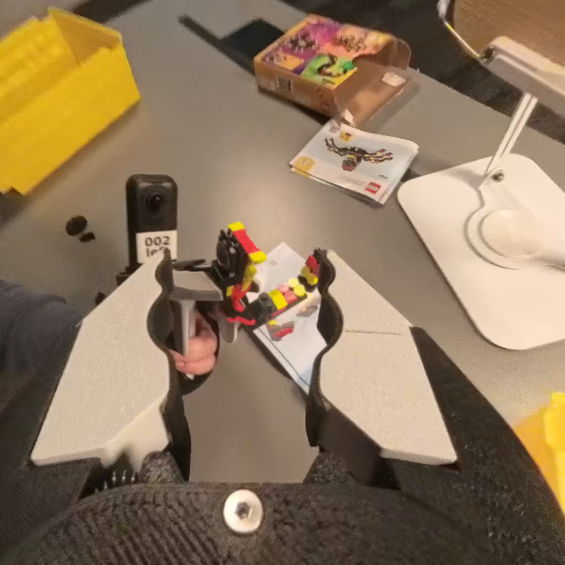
1. What's the camera's distance to pixel x=386, y=244? No need to be exact.
40 centimeters
2. How far away does pixel x=152, y=143 sit from the point where this was shot? No need to be exact.
52 centimeters
3. How far does the camera sit from pixel x=47, y=251? No need to be exact.
43 centimeters
4. Where along the depth axis is pixel x=137, y=552, counting from the camera? No need to be exact.
4 centimeters
5. Pixel x=375, y=196 or pixel x=552, y=415: which one is farther away from the camera?
Pixel x=375, y=196
6. I'd like the distance from the camera to pixel x=357, y=297. No need to be exact.
11 centimeters
